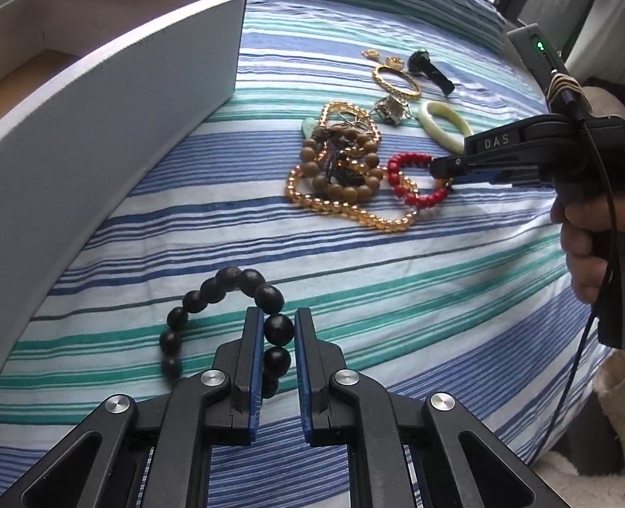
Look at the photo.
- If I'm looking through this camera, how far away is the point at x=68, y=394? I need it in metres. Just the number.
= 0.113
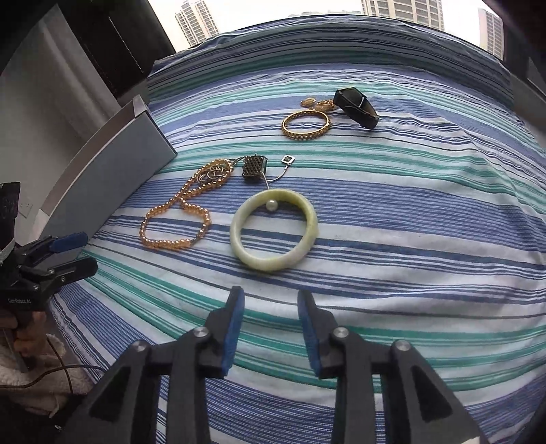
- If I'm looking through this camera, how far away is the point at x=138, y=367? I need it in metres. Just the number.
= 0.053
